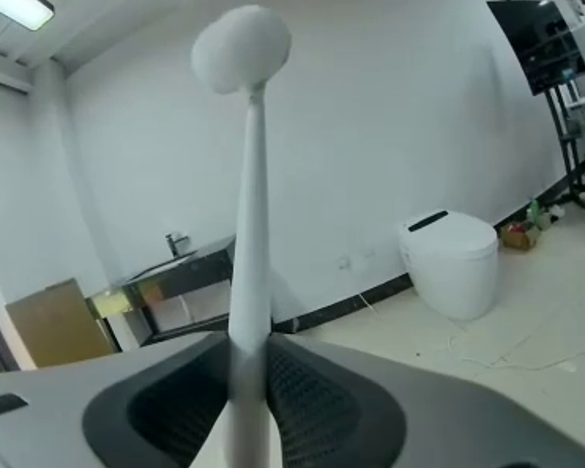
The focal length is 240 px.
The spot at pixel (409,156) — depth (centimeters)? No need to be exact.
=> 166 centimeters
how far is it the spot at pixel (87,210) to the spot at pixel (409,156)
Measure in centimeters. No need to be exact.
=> 251 centimeters
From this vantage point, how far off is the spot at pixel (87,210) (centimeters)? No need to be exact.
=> 146 centimeters
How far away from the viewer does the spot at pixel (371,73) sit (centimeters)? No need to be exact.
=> 154 centimeters
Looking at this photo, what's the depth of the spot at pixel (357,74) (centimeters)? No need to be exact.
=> 154 centimeters
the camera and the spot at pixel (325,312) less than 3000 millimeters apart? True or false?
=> True
